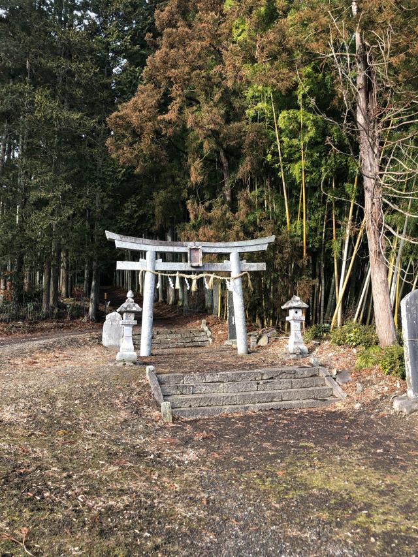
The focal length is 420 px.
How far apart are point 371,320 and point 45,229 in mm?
11119

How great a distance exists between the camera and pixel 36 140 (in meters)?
15.6

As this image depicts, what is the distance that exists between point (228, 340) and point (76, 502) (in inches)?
336

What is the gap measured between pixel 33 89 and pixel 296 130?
11.1 m

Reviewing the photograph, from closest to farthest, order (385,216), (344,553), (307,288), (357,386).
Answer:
1. (344,553)
2. (357,386)
3. (385,216)
4. (307,288)

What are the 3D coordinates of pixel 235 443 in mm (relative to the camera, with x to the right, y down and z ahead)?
(310, 1931, 4934)

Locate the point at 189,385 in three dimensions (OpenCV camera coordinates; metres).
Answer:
(-0.30, 1.69, 6.64)

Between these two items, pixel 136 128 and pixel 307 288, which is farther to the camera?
pixel 136 128

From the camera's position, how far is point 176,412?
5.96m

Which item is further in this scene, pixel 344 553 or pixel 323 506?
pixel 323 506

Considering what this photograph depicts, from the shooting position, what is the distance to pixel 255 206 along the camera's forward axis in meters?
12.1

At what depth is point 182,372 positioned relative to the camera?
7.29 metres

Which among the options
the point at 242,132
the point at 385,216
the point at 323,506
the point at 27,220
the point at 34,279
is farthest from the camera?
the point at 34,279

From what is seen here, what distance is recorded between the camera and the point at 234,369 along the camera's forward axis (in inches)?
303

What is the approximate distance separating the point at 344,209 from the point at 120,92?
1156 centimetres

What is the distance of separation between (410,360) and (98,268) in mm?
13092

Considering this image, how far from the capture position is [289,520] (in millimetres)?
3178

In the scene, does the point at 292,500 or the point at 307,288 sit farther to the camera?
the point at 307,288

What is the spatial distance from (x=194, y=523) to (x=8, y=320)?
14051 millimetres

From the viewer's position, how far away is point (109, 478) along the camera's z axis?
377 centimetres

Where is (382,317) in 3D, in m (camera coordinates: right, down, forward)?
(3.10, 0.69, 7.53)

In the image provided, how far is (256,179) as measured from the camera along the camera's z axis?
12734 mm

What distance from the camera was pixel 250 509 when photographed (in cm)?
333
